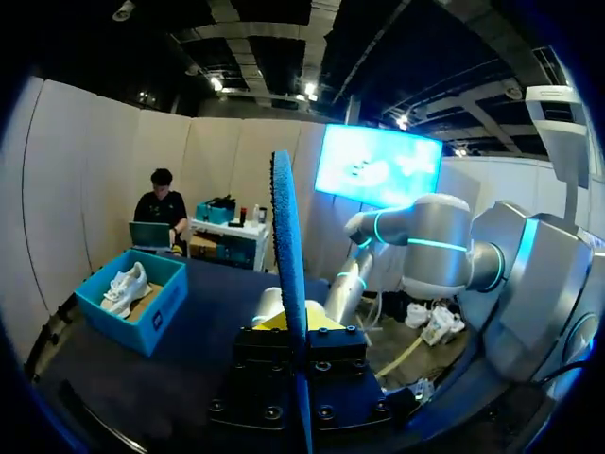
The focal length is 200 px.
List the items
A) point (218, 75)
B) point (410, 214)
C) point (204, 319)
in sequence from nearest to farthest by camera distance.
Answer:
point (410, 214)
point (204, 319)
point (218, 75)

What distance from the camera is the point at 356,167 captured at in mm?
1590

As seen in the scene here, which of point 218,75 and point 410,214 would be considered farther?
point 218,75

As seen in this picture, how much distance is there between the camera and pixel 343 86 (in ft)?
13.020

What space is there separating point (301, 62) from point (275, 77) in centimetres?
92.4

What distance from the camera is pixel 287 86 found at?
172.65 inches

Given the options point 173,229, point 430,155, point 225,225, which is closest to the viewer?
point 430,155

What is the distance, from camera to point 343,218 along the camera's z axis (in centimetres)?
212.3

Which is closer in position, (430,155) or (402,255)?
(430,155)

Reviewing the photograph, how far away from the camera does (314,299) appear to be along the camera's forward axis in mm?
894

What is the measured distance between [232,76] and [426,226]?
20.462 feet

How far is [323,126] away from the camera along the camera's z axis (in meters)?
1.916

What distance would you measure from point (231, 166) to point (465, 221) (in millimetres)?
2478

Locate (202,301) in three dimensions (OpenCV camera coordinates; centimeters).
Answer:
(-39.1, 27.7, 69.5)

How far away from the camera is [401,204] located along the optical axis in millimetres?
1432

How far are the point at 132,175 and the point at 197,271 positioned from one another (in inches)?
74.99

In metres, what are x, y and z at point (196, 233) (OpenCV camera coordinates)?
(-1.107, 0.015, 1.913)

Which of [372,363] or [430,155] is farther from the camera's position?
[372,363]

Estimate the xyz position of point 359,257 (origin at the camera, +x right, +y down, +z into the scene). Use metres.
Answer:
(0.191, 0.085, 0.627)

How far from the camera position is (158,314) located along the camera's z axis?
44.7cm

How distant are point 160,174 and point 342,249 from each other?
2026 mm

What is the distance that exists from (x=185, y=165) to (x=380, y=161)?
8.019 ft

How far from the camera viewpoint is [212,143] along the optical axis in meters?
2.262
